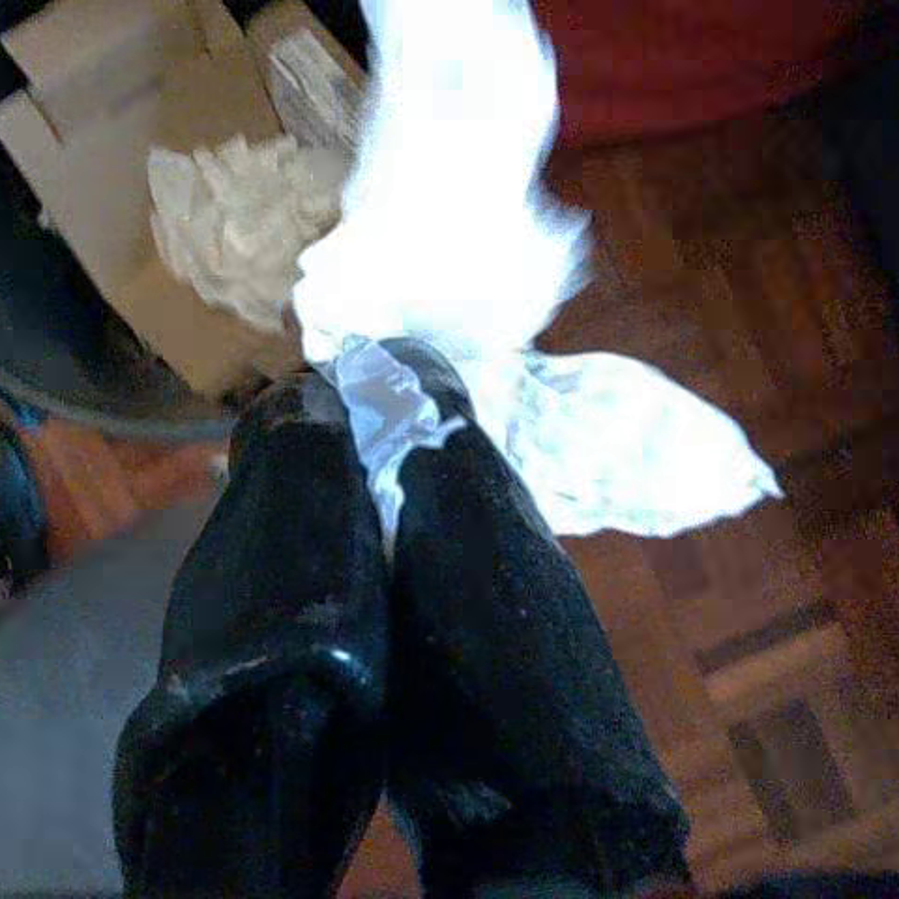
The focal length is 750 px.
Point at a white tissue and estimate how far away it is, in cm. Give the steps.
Position in the image: (240, 206)
Edge pixels: (194, 287), (263, 143)
Size in pixels = √((263 - 194)² + (287 - 143)²) = 160 px
True size ≈ 9.9 cm
Distance from the camera = focal length × true size / size in pixels = 750 × 9.9 / 160 = 46.4 cm
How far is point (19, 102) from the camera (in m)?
0.40
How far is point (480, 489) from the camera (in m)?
0.06
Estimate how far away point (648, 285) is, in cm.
62.3
